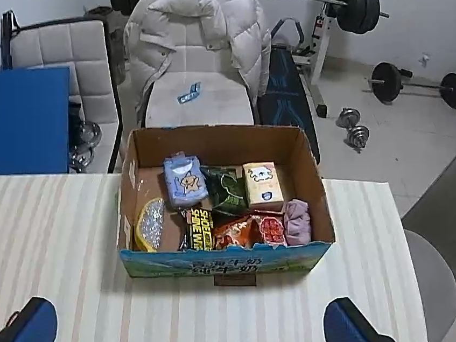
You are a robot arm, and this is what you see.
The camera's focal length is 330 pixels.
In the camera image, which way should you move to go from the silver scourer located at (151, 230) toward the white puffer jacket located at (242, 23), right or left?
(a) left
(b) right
(b) right
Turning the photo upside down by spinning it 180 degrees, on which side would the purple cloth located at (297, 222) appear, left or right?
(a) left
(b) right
(a) left
